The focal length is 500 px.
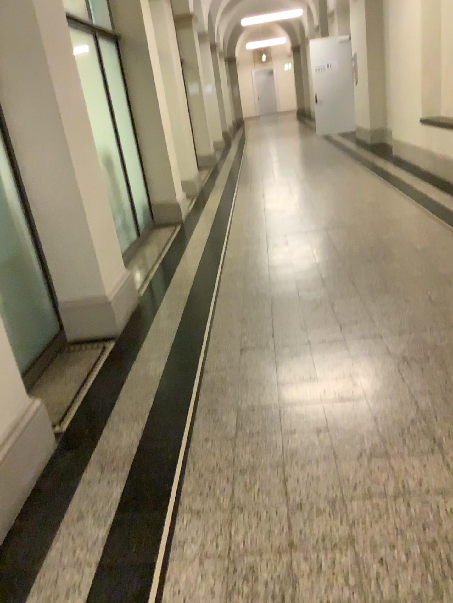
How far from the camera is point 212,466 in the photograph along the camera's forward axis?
2.09 meters

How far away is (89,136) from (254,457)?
243 centimetres

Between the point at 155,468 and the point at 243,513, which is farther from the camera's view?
the point at 155,468

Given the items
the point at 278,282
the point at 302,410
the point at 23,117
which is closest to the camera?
the point at 302,410

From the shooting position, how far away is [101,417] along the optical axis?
2572mm

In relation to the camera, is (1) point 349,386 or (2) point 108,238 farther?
(2) point 108,238

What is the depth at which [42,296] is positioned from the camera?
3.21 m

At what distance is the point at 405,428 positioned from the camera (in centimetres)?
213

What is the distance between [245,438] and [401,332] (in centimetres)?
127

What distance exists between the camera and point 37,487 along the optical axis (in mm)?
2115

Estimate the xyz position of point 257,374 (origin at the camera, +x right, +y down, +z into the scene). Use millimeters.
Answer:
(174, 437, 2744)

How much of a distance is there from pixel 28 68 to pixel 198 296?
1976 millimetres

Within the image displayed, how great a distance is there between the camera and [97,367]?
10.2ft

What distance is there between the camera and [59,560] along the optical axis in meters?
1.73

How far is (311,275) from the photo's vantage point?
4125mm

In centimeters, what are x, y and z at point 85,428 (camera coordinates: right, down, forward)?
(-70, 67, 249)

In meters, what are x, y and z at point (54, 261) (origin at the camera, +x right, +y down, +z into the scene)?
(-1.11, -0.22, 3.26)

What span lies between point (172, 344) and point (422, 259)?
2.22m

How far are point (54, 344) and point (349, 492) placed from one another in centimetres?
220

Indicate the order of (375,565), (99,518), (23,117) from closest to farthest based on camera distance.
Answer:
(375,565) < (99,518) < (23,117)

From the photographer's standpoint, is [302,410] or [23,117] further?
[23,117]

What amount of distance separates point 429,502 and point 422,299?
73.3 inches

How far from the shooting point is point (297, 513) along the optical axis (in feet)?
5.84
